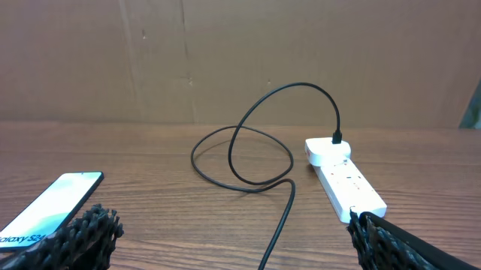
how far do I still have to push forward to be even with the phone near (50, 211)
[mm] It's 196 mm.
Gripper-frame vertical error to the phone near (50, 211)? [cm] The gripper should go 17.5 cm down.
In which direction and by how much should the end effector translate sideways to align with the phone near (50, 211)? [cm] Roughly 27.2 cm left.
